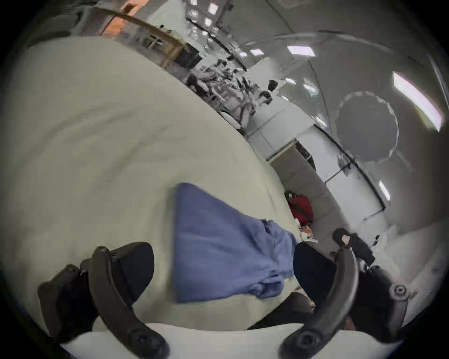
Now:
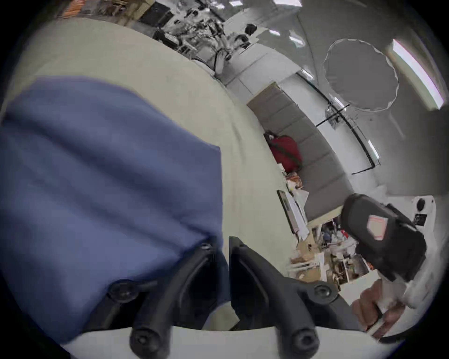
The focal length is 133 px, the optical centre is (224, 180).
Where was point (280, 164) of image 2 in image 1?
[297, 219]
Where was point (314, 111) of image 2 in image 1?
[327, 163]
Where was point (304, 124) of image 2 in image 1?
[317, 185]
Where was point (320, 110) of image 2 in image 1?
[333, 160]
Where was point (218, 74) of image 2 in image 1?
[243, 128]
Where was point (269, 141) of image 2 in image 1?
[289, 200]
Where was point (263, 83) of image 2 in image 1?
[282, 138]
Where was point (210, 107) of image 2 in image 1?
[257, 182]
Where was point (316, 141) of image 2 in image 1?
[326, 199]
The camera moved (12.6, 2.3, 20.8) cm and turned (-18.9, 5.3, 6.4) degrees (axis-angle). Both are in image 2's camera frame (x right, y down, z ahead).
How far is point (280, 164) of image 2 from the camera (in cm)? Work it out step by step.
In image 1: (297, 219)
Lens distortion: too large to triangulate
Estimated depth ~ 67.6 cm
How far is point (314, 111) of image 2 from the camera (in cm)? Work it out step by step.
In image 1: (327, 163)
Lens distortion: too large to triangulate
Estimated depth ~ 501.8 cm
